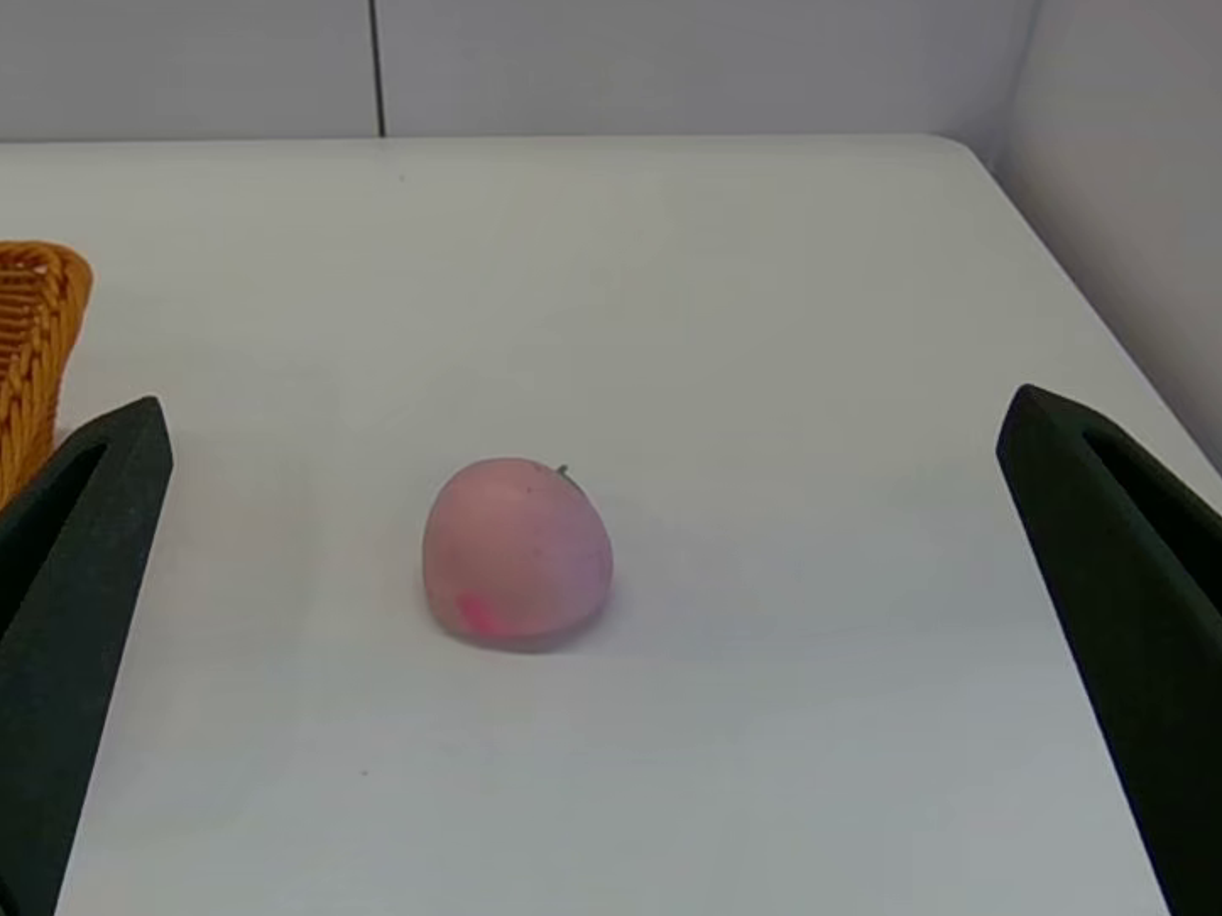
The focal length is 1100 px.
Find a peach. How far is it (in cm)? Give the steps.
Position in the image: (518, 550)
Edge pixels: (517, 458), (517, 651)
Apparent size = 651 - 458 = 193 px
Physical size ≈ 6.3 cm
Distance from the camera = focal length * physical size / apparent size = 1100 * 6.3 / 193 = 35.9 cm
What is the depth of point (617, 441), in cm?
44.1
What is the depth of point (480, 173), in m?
0.653
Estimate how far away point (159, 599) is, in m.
0.380
